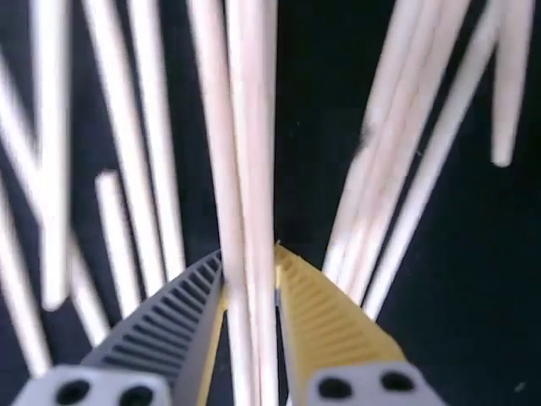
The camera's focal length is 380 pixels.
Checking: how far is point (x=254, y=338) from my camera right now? About 13.3 cm
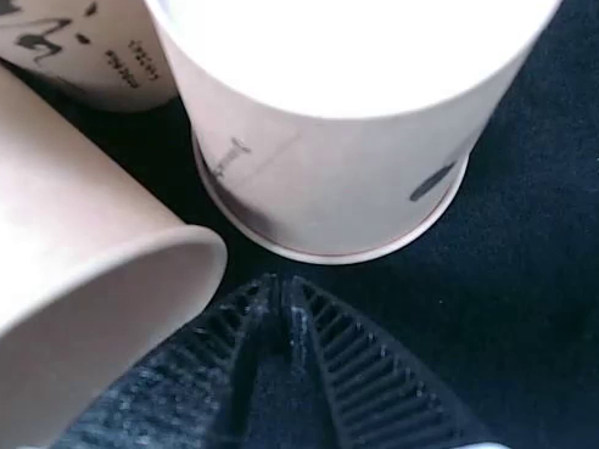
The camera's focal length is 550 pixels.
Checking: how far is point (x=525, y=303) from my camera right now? About 14.9 cm
